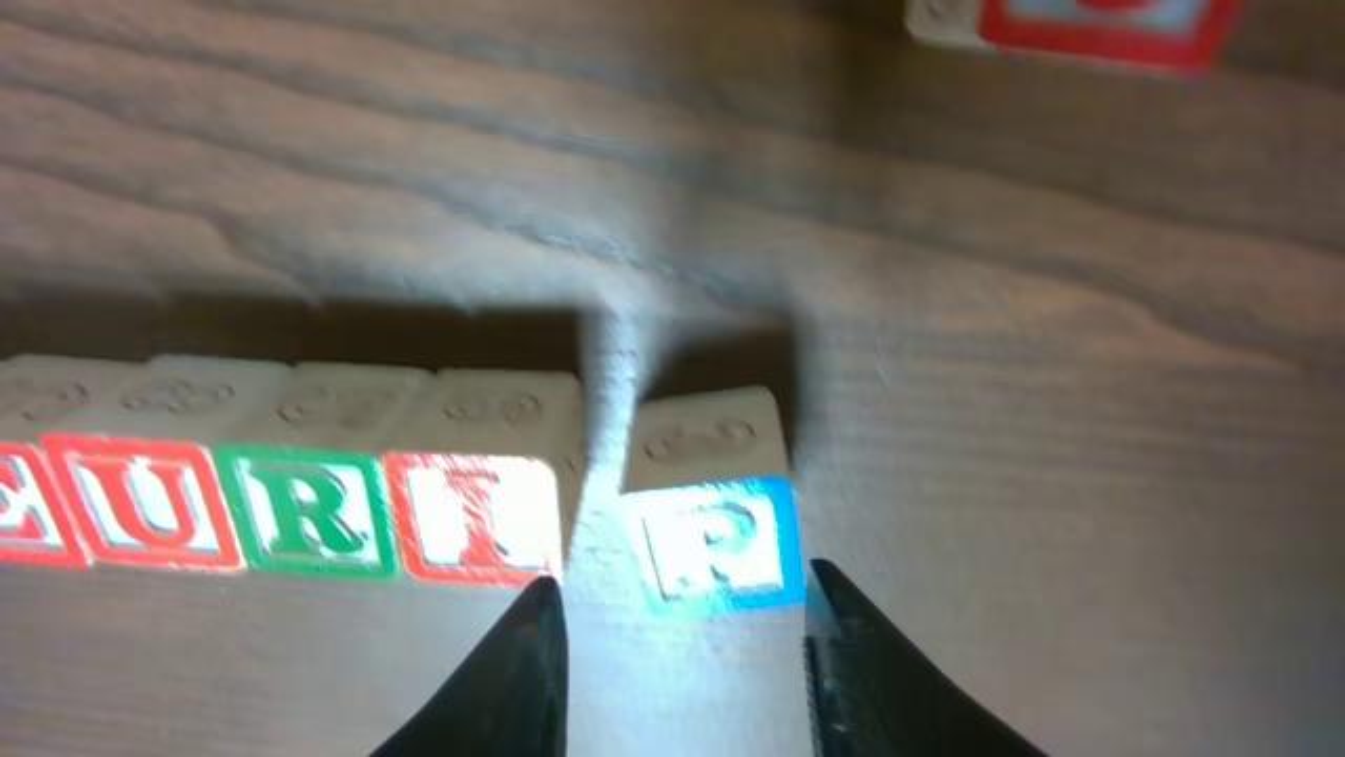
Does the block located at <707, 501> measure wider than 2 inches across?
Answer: no
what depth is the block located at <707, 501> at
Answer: approx. 4.6 inches
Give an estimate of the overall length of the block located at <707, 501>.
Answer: approx. 1.6 inches
